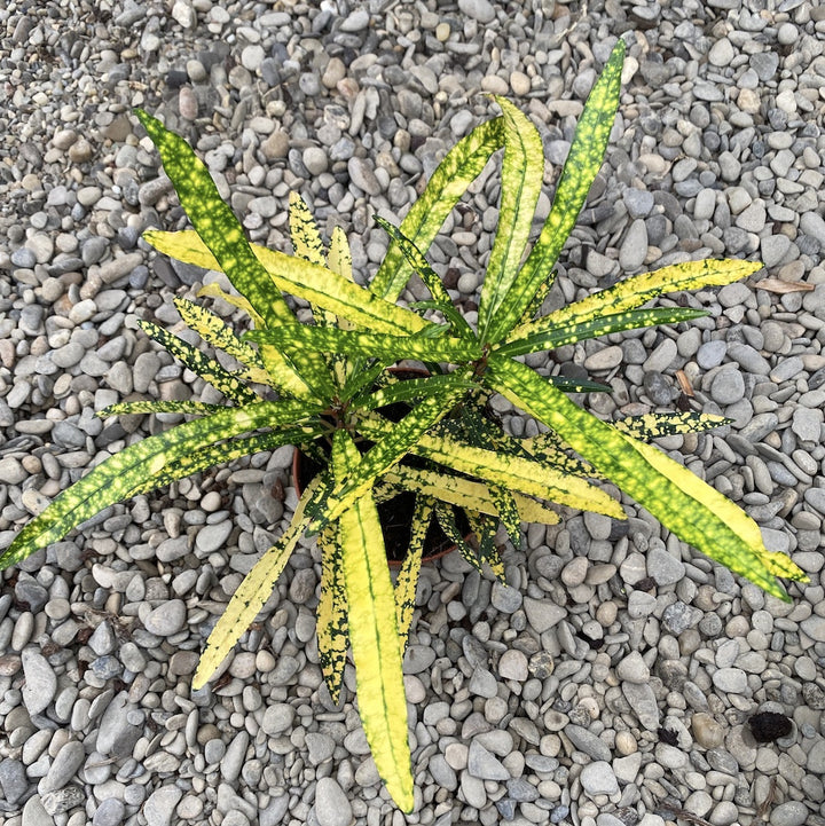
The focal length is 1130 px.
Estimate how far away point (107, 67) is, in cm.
105.6
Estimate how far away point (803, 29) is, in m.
1.046
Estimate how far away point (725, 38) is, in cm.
104.0
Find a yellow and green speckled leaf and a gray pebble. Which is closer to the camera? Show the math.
Yellow and green speckled leaf: at (374, 632), depth ≈ 64.1 cm
Gray pebble: at (37, 682), depth ≈ 85.6 cm
Comparison: 64.1 < 85.6
Closer: yellow and green speckled leaf
